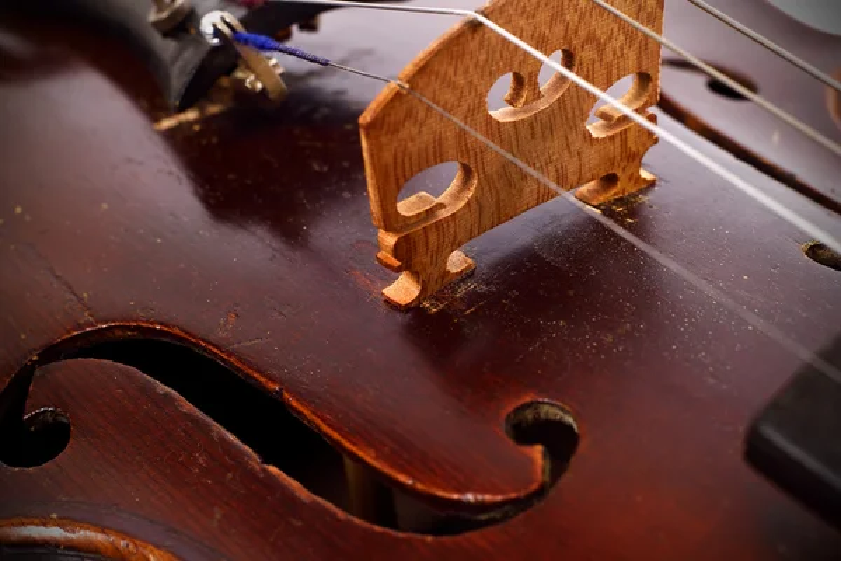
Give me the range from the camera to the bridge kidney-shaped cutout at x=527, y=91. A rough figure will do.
16 cm.
